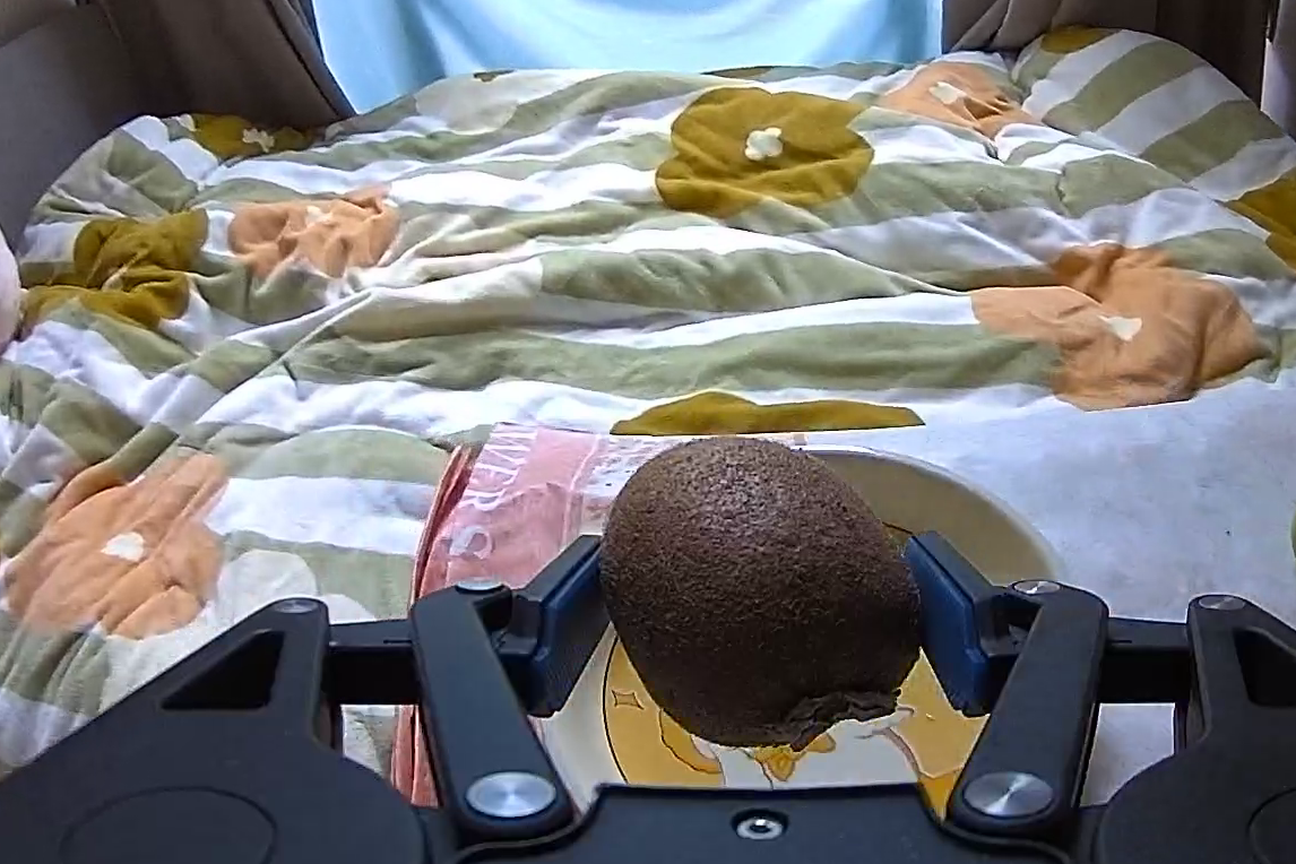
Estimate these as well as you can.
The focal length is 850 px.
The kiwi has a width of 4.5 cm.
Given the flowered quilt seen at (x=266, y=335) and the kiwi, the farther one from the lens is the flowered quilt.
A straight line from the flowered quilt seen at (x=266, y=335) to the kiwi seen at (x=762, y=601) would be 92.7 cm long.
